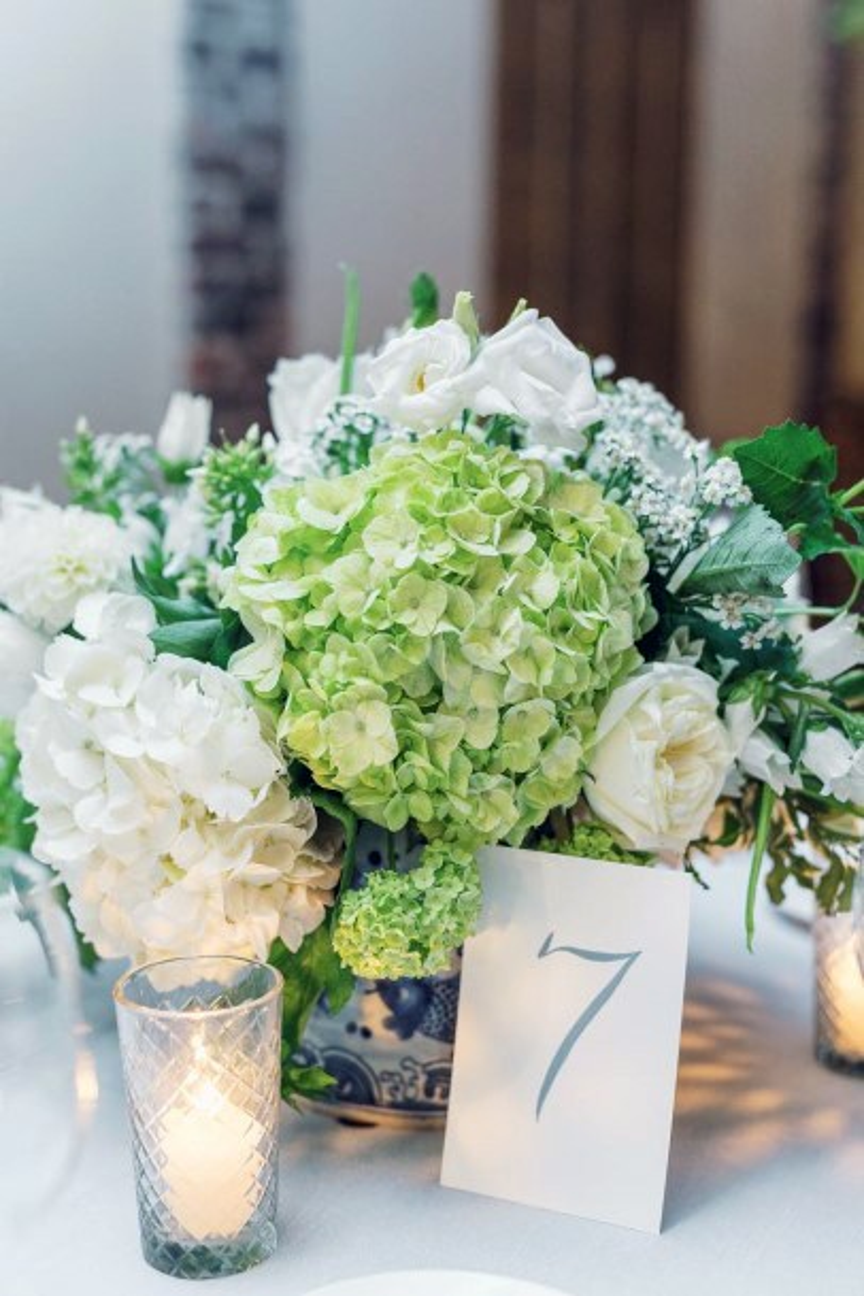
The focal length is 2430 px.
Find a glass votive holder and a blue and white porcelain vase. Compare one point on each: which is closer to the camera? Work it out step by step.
Glass votive holder: at (205, 1111), depth ≈ 111.0 cm
Blue and white porcelain vase: at (388, 1033), depth ≈ 124.3 cm
Comparison: 111.0 < 124.3
Answer: glass votive holder
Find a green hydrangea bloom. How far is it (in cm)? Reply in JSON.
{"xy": [443, 633], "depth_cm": 112.3}
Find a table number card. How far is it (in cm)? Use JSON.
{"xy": [569, 1035], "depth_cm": 119.1}
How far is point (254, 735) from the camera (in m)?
1.134
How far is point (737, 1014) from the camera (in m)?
1.397
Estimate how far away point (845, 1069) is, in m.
1.313
